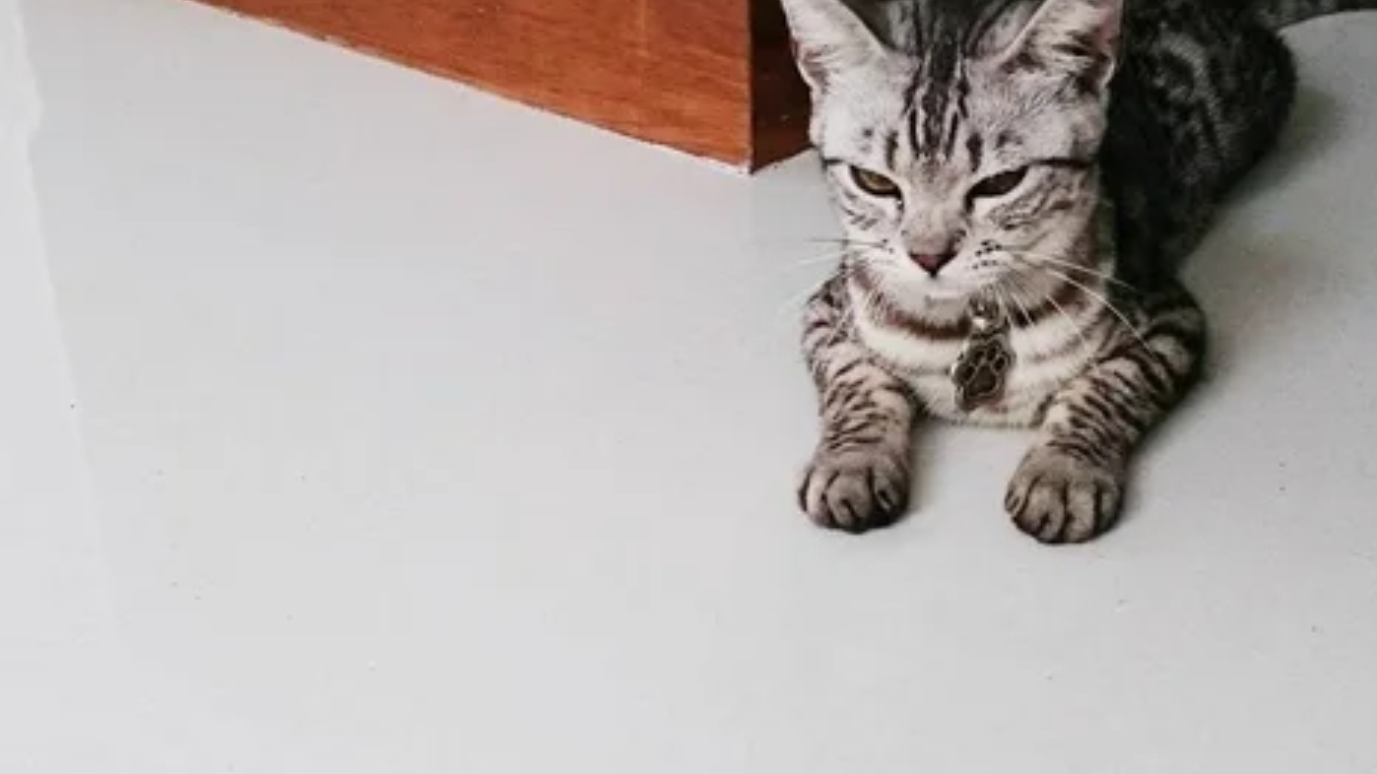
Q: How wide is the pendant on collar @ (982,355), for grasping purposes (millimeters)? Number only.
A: 18
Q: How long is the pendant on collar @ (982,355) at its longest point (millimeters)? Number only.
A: 39
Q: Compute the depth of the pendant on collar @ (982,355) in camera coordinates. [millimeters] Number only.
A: 1122
